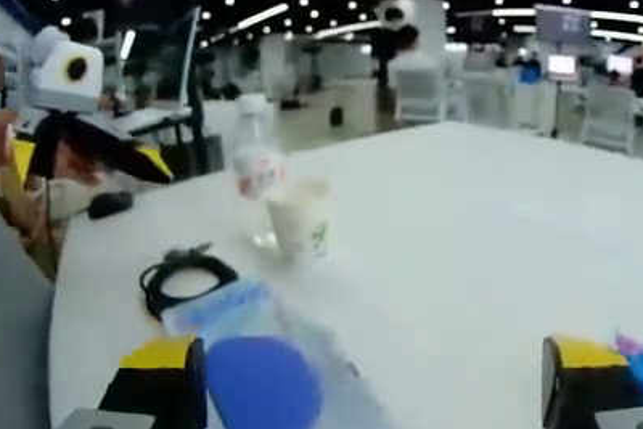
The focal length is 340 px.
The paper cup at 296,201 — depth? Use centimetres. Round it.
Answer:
approx. 33 cm
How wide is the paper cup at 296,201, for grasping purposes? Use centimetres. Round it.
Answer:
approx. 6 cm
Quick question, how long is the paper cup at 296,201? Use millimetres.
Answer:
approx. 92 mm
